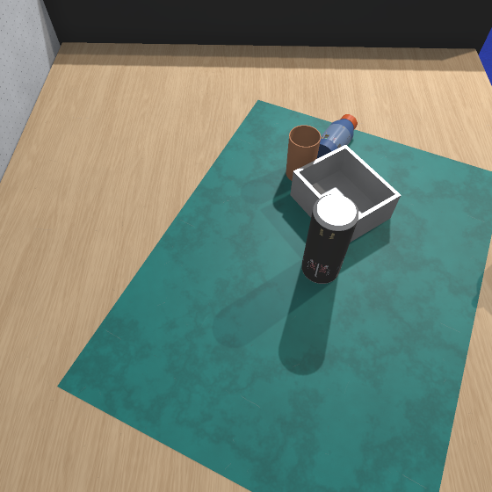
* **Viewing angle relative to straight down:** 33 deg
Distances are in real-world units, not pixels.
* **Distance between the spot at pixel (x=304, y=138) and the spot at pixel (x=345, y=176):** 9.1 centimeters
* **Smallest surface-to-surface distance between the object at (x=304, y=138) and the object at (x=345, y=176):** 0.6 centimeters
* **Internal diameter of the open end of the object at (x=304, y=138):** 4.4 centimeters
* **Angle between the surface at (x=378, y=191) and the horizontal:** 90 deg
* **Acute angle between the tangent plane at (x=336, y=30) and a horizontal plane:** 90 deg
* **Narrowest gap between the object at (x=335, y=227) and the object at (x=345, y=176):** 1.9 centimeters
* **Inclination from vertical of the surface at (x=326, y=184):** 89 deg
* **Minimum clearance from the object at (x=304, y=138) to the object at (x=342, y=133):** 1.2 centimeters
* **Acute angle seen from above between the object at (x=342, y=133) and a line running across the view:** 56 deg
